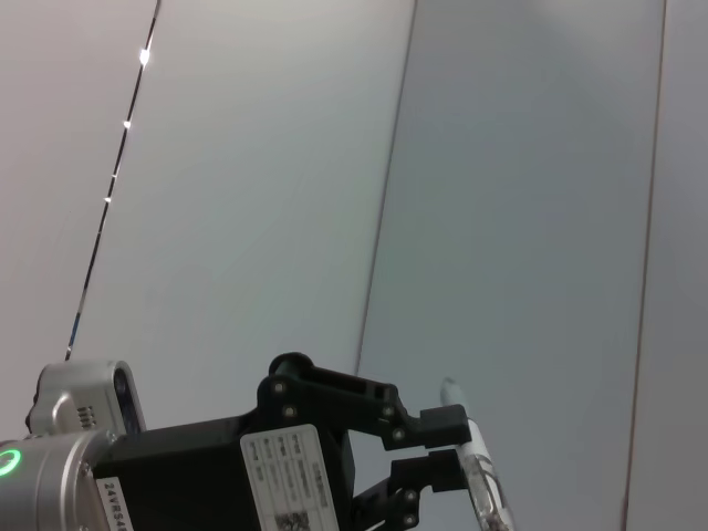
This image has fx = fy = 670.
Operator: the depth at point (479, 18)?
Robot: Around 0.882 m
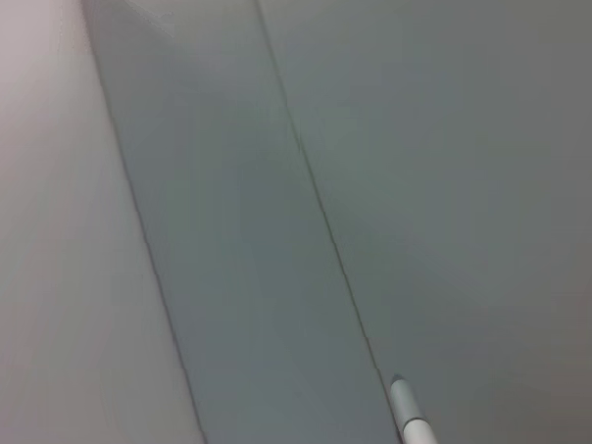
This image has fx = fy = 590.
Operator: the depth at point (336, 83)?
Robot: Around 0.632 m
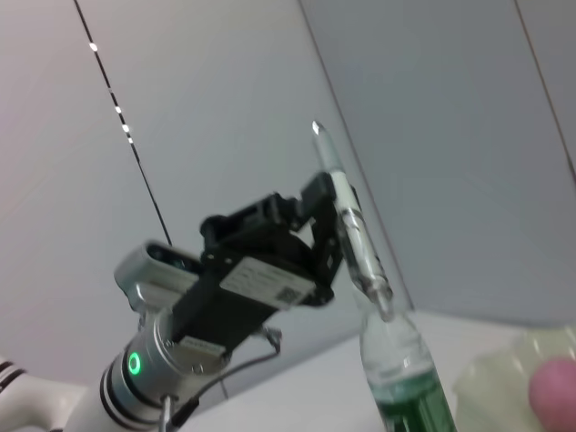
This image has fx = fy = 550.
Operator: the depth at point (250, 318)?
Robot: Around 0.368 m
